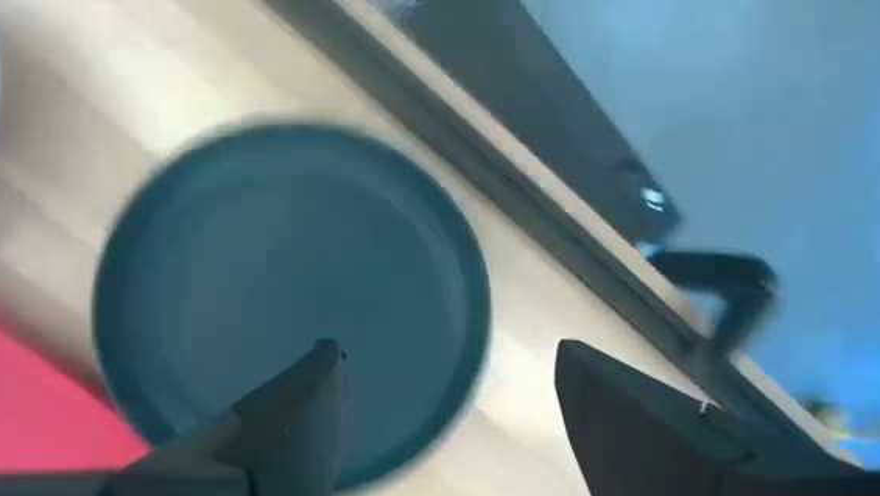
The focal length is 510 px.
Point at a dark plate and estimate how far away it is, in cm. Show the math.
Pixel: (293, 240)
Edge pixels: (105, 251), (486, 345)
Span in pixels = sqrt((486 - 105)**2 + (345 - 251)**2) = 392 px
True span ~ 20.3 cm
Depth = focal length * true span / span in pixels = 510 * 20.3 / 392 = 26.4 cm
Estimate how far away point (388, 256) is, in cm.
28.1
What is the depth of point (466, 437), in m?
0.303
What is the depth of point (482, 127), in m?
0.267
